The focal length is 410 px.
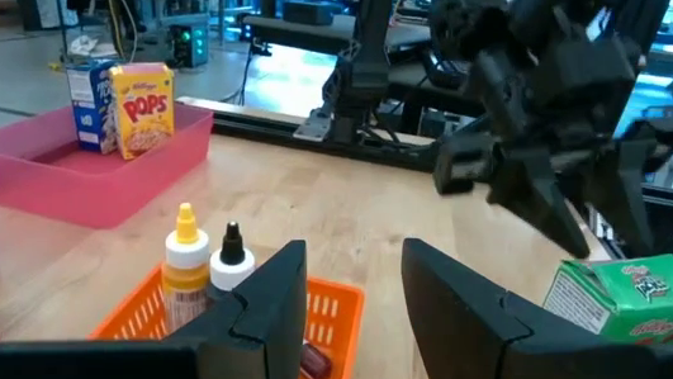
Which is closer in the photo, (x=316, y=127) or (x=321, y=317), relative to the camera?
(x=321, y=317)

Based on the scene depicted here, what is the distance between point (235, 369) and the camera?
0.045m

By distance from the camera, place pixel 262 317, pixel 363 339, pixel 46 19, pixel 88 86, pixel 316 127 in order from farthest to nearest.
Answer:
pixel 46 19 → pixel 316 127 → pixel 88 86 → pixel 363 339 → pixel 262 317

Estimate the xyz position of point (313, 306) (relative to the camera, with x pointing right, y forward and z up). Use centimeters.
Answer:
(-1.8, 30.9, -8.7)

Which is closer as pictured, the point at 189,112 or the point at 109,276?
the point at 109,276

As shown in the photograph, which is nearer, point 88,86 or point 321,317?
point 321,317

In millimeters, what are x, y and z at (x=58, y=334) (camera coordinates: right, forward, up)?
(-208, 296, -109)

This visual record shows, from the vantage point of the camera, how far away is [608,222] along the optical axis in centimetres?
30.5

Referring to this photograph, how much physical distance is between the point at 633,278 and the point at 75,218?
18.67 inches

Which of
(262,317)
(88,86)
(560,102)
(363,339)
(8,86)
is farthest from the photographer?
(8,86)

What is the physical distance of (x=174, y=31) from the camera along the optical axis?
4.466m

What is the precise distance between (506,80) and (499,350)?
0.329m

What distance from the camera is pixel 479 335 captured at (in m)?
0.068

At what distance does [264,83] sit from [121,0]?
1843 millimetres

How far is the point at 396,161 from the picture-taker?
66.7 centimetres

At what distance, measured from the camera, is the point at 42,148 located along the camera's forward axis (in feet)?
1.677

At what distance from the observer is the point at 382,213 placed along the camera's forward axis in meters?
0.529

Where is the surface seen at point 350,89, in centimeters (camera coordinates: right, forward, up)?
(2.1, 64.0, 15.6)

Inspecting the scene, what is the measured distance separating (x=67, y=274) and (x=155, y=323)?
0.128 meters

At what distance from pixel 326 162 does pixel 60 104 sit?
3.326 meters

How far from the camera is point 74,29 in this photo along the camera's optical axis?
184.45 inches

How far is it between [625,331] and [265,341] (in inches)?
9.64

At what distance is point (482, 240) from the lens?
0.503 meters
